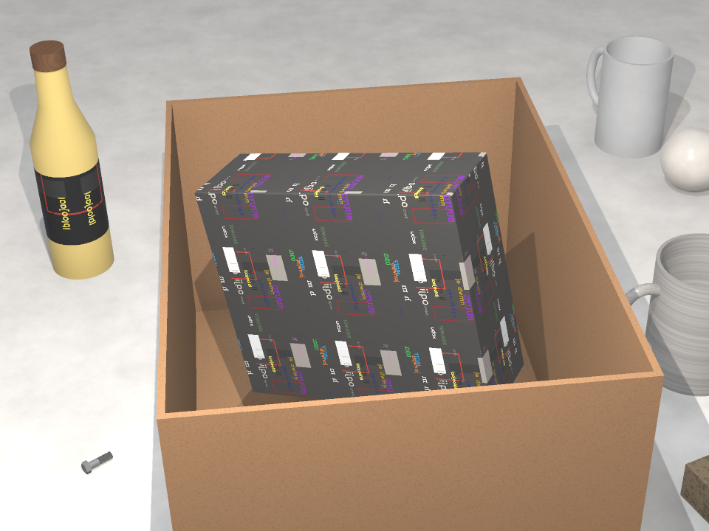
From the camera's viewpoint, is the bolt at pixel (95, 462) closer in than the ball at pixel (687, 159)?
yes

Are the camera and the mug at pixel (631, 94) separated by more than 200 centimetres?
no

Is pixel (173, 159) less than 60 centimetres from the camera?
no

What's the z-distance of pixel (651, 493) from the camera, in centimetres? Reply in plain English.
Looks like 98 centimetres.

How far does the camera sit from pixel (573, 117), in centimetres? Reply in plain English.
Depth: 148 centimetres.

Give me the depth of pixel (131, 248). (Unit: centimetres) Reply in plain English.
It's 128 centimetres away.

